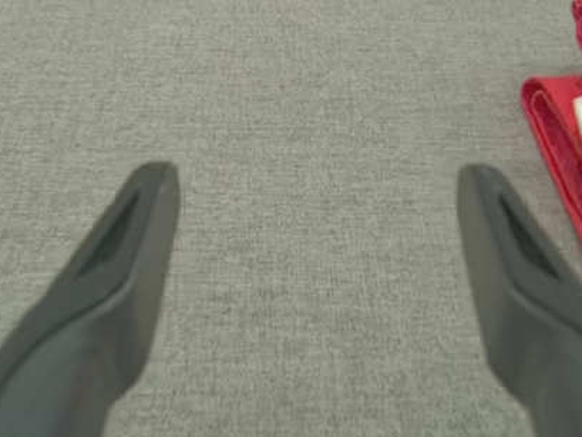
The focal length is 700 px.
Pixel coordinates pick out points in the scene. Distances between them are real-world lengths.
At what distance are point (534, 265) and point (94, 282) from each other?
0.054m

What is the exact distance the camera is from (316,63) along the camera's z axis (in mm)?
246

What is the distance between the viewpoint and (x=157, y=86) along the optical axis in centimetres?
23.5

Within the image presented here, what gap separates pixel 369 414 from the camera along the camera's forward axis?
0.536 ft

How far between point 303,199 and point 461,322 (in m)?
0.056

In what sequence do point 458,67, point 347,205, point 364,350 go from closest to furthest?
point 364,350
point 347,205
point 458,67

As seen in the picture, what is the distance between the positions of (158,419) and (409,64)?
150 millimetres

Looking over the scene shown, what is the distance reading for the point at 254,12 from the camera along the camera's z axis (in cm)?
26.7

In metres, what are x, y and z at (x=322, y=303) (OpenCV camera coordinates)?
(0.009, 0.021, 0.181)

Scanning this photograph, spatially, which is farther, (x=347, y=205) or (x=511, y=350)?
(x=347, y=205)

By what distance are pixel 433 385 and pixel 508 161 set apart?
81mm

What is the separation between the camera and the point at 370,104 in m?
0.231

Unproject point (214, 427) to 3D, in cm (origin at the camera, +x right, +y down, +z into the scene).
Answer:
(-1.7, 4.7, 16.1)

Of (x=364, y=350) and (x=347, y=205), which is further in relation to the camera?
(x=347, y=205)

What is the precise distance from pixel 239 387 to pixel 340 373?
0.024 meters

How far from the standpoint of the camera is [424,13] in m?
0.270

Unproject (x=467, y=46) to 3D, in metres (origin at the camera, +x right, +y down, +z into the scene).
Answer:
(0.067, -0.066, 0.255)

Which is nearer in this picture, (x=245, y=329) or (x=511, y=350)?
(x=511, y=350)

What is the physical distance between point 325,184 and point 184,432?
0.083 meters

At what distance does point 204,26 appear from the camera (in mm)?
259

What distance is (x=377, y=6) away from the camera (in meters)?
0.272

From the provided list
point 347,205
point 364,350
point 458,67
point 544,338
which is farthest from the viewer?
point 458,67

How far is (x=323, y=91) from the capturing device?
235 mm
